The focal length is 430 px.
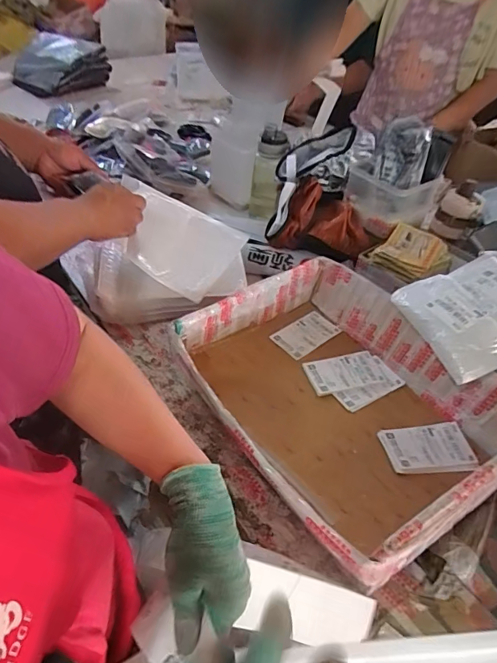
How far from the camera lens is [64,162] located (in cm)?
83.2

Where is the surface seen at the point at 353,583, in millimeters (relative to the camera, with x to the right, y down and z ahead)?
(135, 330, 528)

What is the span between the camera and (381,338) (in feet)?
2.634

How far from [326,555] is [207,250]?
1.895 ft

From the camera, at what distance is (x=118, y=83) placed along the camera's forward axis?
1581 millimetres

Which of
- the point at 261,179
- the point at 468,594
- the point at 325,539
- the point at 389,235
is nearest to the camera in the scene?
the point at 325,539

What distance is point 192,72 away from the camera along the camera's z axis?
1499 mm

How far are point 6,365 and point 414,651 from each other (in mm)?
389

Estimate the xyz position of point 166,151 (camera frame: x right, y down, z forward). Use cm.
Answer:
(-23.1, -47.6, 123.9)

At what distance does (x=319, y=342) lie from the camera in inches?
32.93

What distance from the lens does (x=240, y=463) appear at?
0.648 m

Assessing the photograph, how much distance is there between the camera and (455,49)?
1.133 metres

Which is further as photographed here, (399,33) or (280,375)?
(399,33)

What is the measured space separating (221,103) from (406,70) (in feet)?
1.948

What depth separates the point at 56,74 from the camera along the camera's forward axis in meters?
1.554

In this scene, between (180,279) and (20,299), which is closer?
(20,299)

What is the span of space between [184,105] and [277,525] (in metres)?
1.466

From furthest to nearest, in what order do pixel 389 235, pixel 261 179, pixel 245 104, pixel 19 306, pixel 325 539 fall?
pixel 245 104
pixel 261 179
pixel 389 235
pixel 325 539
pixel 19 306

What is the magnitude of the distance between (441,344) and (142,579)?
22.32 inches

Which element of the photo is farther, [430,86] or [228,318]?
[430,86]

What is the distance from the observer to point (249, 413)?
2.292 ft

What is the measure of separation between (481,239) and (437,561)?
2.282 feet

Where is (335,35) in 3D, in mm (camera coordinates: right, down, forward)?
(223, -778, 1309)
